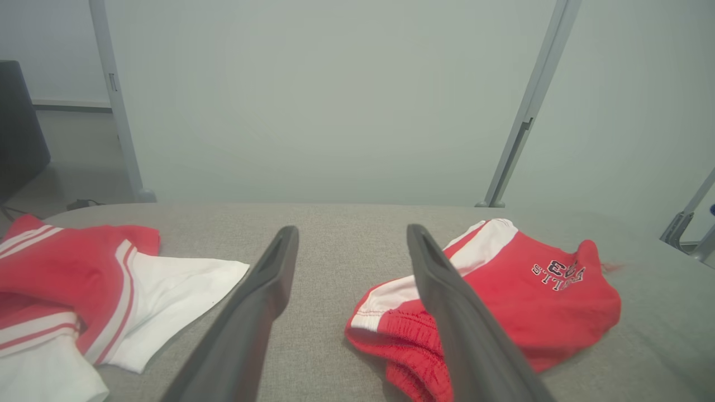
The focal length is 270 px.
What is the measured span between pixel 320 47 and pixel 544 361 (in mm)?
632

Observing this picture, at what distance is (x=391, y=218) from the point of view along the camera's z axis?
1.370ft

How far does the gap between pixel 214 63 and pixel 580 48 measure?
0.86 m

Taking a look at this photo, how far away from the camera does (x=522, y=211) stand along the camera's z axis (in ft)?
1.67

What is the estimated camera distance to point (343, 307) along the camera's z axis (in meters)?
0.24

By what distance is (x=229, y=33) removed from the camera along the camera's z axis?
0.53 meters

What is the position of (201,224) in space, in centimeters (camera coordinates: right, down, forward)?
(-19.7, 1.4, 34.6)

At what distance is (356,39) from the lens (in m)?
0.58

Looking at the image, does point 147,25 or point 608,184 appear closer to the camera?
point 147,25

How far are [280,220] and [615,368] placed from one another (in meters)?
0.38

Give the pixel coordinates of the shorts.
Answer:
(503, 302)

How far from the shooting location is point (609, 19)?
0.62 m

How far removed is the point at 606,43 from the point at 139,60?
42.61 inches

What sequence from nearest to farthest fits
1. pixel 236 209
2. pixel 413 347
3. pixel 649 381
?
1. pixel 413 347
2. pixel 649 381
3. pixel 236 209

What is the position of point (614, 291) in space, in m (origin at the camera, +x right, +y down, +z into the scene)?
(0.241, 0.074, 0.245)

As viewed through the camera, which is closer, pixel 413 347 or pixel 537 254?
pixel 413 347

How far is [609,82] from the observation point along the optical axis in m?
0.71

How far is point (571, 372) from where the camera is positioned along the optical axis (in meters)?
0.21
